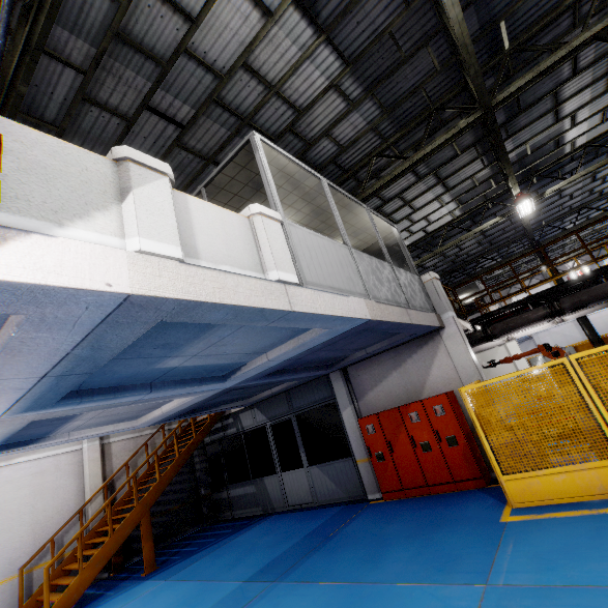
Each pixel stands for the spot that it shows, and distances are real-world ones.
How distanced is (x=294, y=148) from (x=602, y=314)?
110ft

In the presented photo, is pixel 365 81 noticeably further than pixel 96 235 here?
Yes

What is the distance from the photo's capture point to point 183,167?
27.3ft

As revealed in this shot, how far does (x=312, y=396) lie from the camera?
37.9 feet

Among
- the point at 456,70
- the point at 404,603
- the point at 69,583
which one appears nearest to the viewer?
the point at 404,603

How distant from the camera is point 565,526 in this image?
5032 mm

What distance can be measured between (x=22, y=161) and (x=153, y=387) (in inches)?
174

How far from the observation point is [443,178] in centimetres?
1207

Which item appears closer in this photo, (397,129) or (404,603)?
(404,603)

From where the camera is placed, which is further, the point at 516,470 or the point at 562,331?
the point at 562,331

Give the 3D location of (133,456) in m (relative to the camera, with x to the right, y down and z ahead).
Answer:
(-6.35, 5.65, 12.63)

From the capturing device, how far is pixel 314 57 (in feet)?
21.8

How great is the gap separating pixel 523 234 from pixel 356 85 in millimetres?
17545

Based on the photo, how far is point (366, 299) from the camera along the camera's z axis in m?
5.90

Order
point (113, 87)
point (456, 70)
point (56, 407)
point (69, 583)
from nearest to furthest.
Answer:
point (56, 407), point (113, 87), point (456, 70), point (69, 583)

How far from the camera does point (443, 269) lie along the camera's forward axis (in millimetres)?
21979

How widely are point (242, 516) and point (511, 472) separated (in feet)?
34.7

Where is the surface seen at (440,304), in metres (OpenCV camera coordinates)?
(3.85, -0.01, 9.25)

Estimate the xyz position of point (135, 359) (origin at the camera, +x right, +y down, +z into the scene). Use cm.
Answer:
(-231, 76, 461)

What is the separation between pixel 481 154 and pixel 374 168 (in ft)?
13.6

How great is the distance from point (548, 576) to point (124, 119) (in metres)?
10.0

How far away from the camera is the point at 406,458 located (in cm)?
892

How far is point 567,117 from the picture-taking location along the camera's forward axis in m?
10.7
